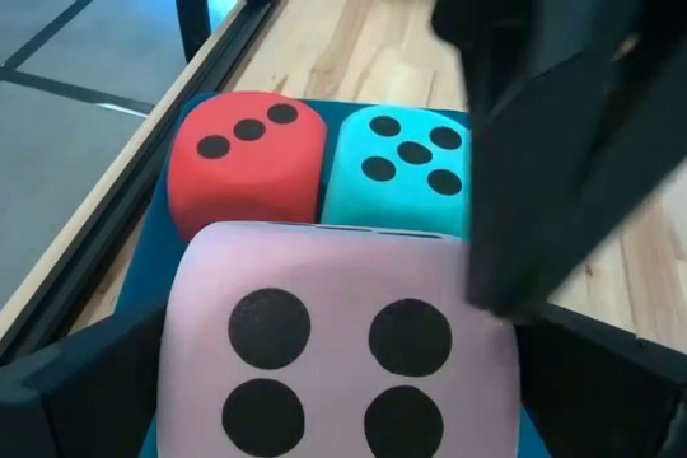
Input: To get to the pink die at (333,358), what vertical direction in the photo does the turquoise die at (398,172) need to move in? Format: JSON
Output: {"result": "down"}
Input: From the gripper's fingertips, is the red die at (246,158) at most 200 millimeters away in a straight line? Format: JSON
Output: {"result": true}
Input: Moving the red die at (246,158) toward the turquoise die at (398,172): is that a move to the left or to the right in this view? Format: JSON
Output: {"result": "right"}
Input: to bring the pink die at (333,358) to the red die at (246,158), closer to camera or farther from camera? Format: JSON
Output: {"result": "farther"}
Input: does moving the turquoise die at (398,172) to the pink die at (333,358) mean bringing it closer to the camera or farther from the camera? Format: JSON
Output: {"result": "closer"}
